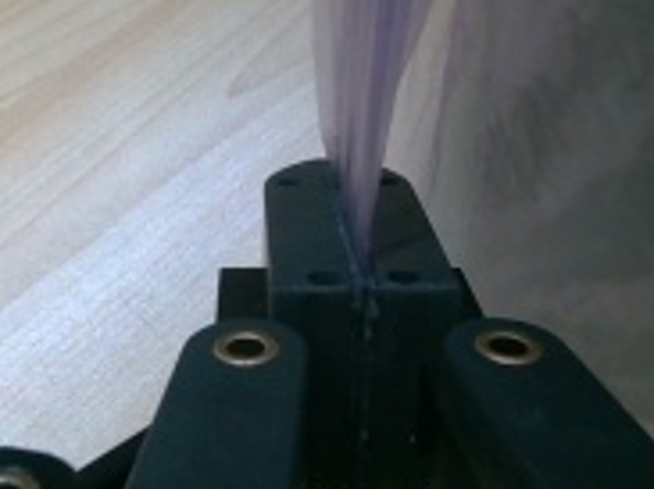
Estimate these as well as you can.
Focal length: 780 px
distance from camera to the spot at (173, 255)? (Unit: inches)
7.6 inches
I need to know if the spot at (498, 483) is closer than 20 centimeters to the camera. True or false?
True
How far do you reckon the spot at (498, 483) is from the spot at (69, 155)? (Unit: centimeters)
16.7 centimeters
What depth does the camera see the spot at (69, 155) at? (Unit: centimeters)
20.3 centimeters
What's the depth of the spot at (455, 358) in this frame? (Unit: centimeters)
7.4 centimeters
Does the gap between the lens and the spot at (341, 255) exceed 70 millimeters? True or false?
True
